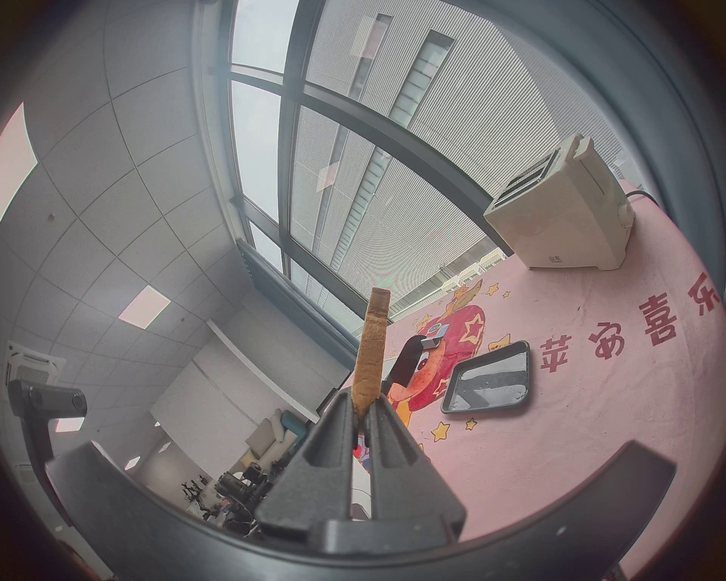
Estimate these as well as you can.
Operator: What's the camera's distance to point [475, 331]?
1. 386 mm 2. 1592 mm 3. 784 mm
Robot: 1
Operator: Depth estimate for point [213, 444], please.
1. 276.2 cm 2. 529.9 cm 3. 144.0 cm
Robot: 1
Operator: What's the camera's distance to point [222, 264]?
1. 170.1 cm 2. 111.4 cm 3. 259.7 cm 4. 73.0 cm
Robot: 3
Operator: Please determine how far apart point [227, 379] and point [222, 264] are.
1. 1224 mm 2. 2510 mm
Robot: 2
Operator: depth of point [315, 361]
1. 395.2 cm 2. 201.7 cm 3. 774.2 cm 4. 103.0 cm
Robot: 1
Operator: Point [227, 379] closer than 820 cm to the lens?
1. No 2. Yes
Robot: 2
